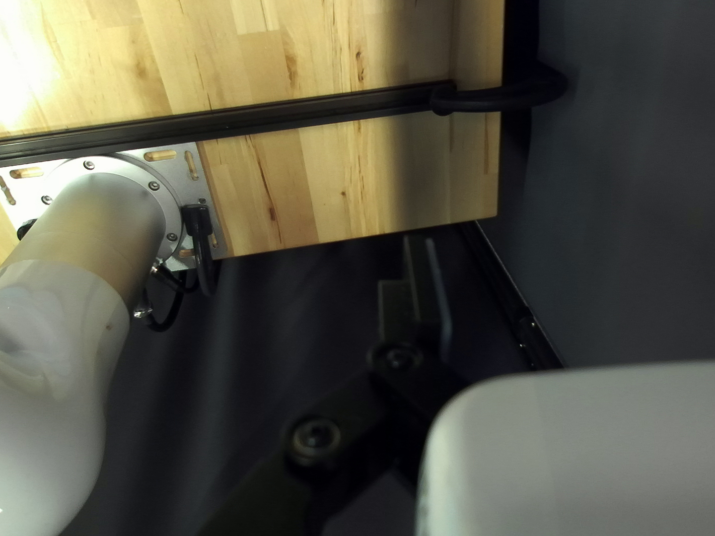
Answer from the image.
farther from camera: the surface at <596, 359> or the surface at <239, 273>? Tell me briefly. The surface at <239, 273> is the more distant one.
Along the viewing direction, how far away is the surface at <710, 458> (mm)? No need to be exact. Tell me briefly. The camera is 64 mm from the surface at <710, 458>.
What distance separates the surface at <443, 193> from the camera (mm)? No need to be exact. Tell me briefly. I'd estimate 532 mm.
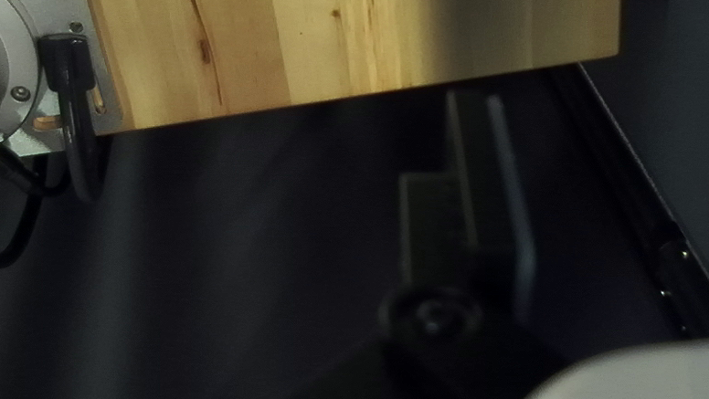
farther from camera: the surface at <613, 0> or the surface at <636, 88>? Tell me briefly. The surface at <636, 88> is the more distant one.
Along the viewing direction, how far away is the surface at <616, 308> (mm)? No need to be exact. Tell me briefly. The camera is 683 mm from the surface at <616, 308>.
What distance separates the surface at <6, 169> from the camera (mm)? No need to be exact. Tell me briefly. I'd estimate 542 mm.
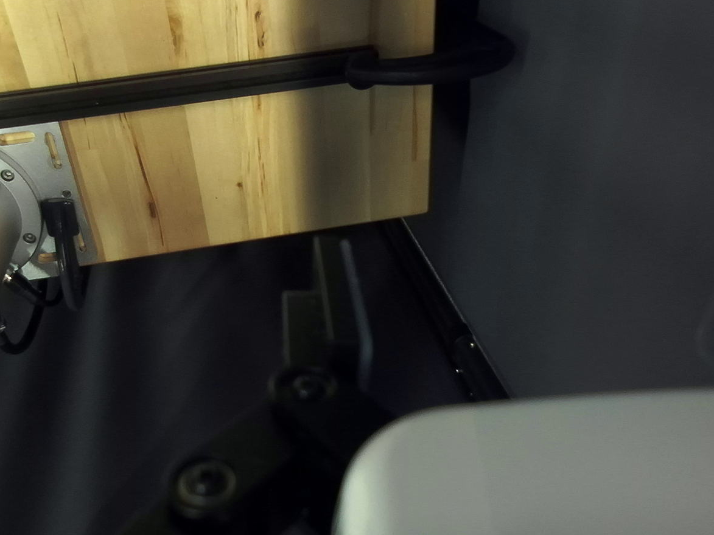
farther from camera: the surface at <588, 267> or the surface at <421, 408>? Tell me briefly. The surface at <421, 408> is the more distant one.
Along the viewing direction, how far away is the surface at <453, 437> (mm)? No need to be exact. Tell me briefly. The camera is 77 mm from the surface at <453, 437>.
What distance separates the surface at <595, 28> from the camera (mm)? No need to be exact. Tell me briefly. I'd estimate 433 mm.
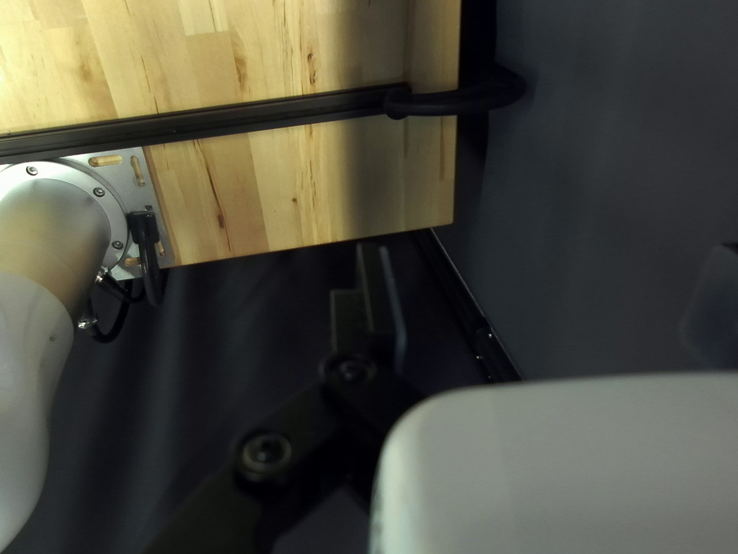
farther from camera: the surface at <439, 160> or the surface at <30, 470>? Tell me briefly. The surface at <439, 160> is the more distant one.
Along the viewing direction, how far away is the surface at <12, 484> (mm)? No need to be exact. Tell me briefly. The camera is 263 mm from the surface at <12, 484>.
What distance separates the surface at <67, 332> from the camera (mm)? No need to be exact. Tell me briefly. I'd estimate 346 mm.
